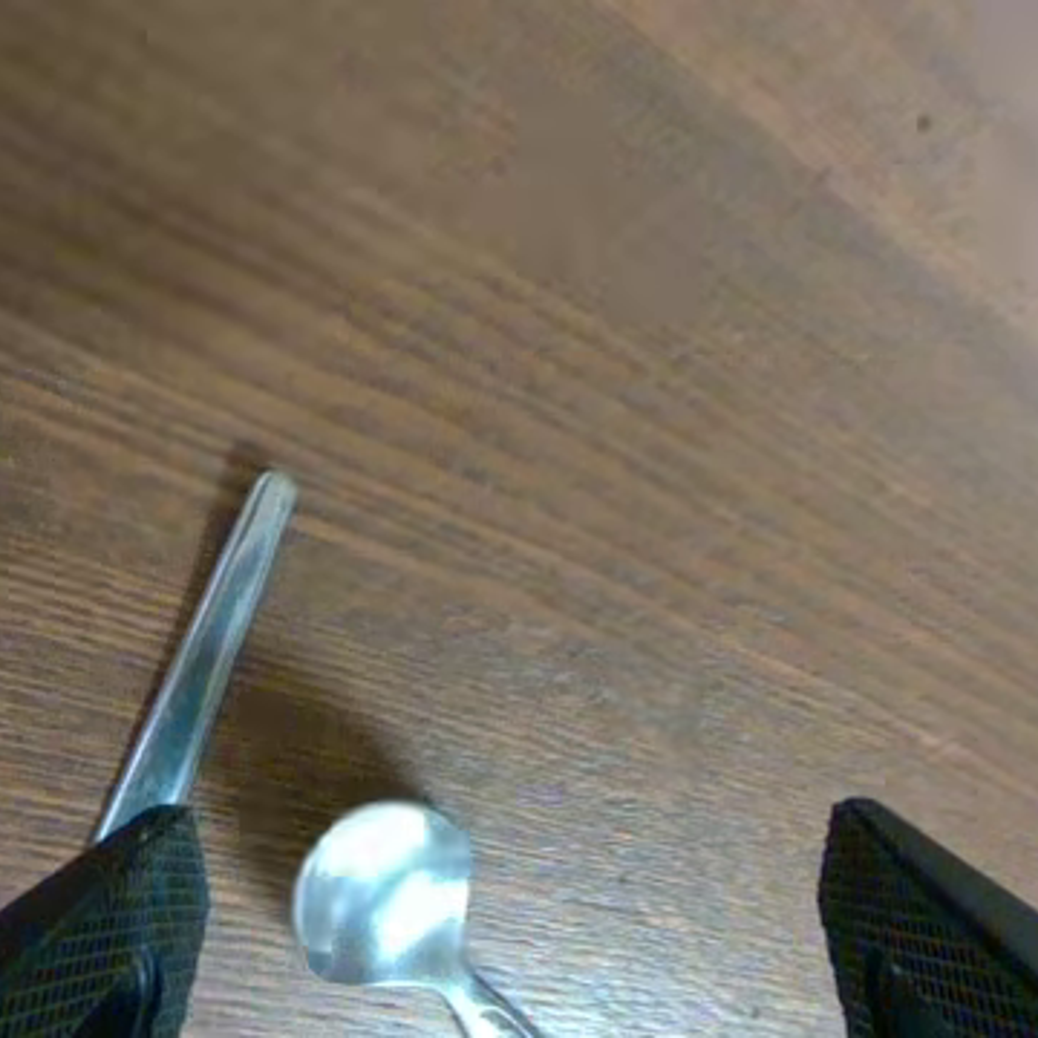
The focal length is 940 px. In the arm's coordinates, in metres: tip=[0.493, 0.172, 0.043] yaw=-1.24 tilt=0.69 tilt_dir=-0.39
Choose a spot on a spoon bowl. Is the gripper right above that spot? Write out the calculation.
Spoon bowl: pixel (387, 895)
Spot straight below the gripper: (347, 757)
Error right in the image ≈ 0.005 m
Error up in the image ≈ -0.020 m
Image right, in the arm's axes = (cos(yaw), sin(yaw)) = (cos(-1.24), sin(-1.24)) = (0.325, -0.946)
Image up, in the arm's axes = (-sin(yaw), cos(yaw)) = (0.946, 0.325)
Move = error right * image right + error up * image up = 0.005 * (0.325, -0.946) + (-0.020) * (0.946, 0.325) = (-0.017, -0.011) m
New position = tip + move = (0.493, 0.172) + (-0.017, -0.011) = (0.476, 0.161) m
Distance to move = sqrt((-0.017)^2 + (-0.011)^2) = 0.02025 m
Lined up (within 0.02 m)? 0.02025 >= 0.02, so no
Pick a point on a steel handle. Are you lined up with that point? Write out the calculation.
Steel handle: pixel (209, 661)
Spot straight below the gripper: (347, 757)
Error right in the image ≈ -0.021 m
Error up in the image ≈ 0.016 m
Image right, in the arm's axes = (cos(yaw), sin(yaw)) = (cos(-1.24), sin(-1.24)) = (0.325, -0.946)
Image up, in the arm's axes = (-sin(yaw), cos(yaw)) = (0.946, 0.325)
Move = error right * image right + error up * image up = -0.021 * (0.325, -0.946) + 0.016 * (0.946, 0.325) = (0.008, 0.025) m
New position = tip + move = (0.493, 0.172) + (0.008, 0.025) = (0.501, 0.197) m
Distance to move = sqrt(0.008^2 + 0.025^2) = 0.026 m
Lined up (within 0.02 m)? 0.026 >= 0.02, so no
